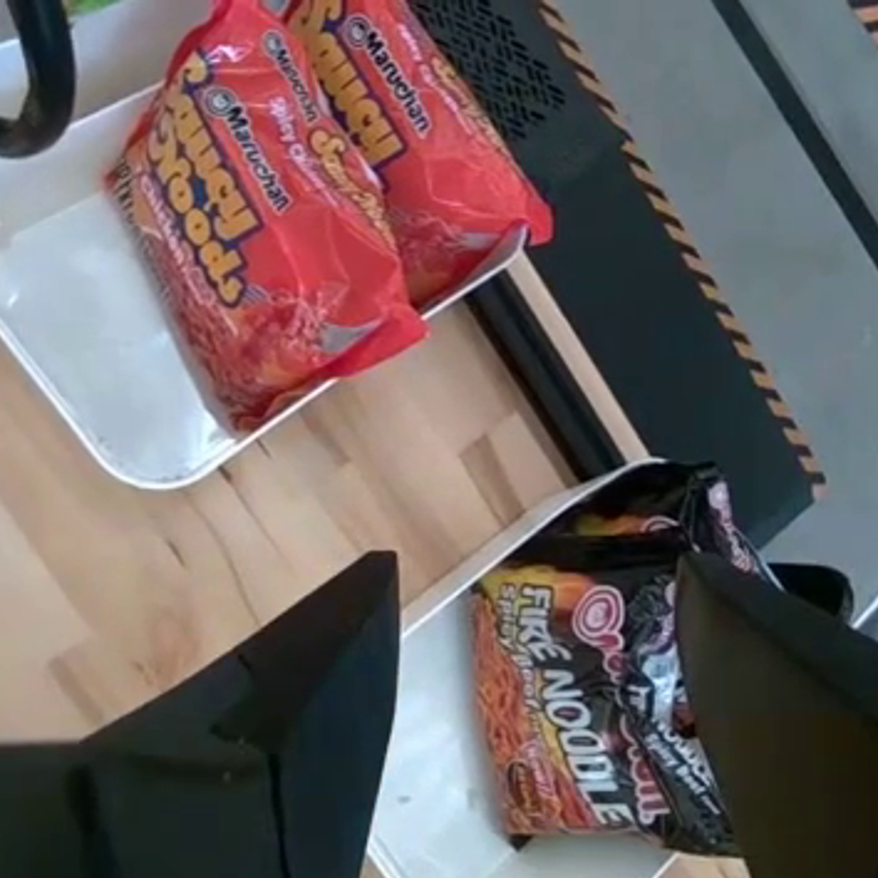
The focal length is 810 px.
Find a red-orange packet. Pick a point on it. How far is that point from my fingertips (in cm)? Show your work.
Where the fingertips would meet: at (544, 593), depth ≈ 10.9 cm
Red-orange packet: at (244, 187), depth ≈ 28.2 cm
Ahead = object depth - fingertip depth = 28.2 - 10.9 = 17.3 cm
Right of the fingertips ≈ -8.9 cm
Down from the fingertips ≈ -11.4 cm
Distance = √(ahead² + right² + down²) = √(17.3² + (-8.9)² + (-11.4)²) = 22.5 cm
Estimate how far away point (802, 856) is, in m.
0.073
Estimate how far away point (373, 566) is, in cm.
10.1
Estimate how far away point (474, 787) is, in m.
0.372
